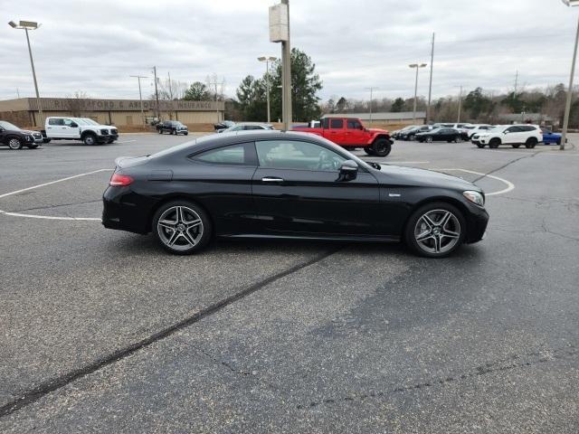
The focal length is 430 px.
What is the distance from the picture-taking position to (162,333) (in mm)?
3223

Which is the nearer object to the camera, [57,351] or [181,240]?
[57,351]

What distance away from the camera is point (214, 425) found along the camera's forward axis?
2303mm

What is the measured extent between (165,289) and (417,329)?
2.30 m

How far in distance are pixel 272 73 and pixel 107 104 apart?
94.0ft

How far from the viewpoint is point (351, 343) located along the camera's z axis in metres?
3.12

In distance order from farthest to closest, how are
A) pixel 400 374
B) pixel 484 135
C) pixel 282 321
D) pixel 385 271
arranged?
1. pixel 484 135
2. pixel 385 271
3. pixel 282 321
4. pixel 400 374

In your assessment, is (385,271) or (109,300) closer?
(109,300)

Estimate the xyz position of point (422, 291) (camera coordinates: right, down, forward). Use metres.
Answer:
(1.26, 0.71, 4.05)

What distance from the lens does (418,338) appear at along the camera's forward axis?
10.5 feet

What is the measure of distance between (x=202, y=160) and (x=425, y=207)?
8.82ft

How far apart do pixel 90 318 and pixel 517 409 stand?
3101 mm

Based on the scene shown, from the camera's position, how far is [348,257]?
5.01m

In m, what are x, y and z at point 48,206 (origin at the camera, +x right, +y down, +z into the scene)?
(-4.35, -0.19, 7.70)

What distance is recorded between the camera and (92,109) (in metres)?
66.5

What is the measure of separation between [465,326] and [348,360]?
1.10m

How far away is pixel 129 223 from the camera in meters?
5.02

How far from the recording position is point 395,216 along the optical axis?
195 inches

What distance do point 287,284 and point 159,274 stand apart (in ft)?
4.43

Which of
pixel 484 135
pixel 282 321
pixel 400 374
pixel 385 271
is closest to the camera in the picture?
pixel 400 374

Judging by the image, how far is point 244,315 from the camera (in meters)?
3.52

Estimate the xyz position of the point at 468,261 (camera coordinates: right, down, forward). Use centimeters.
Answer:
(206, 52, 491)

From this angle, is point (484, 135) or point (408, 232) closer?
point (408, 232)
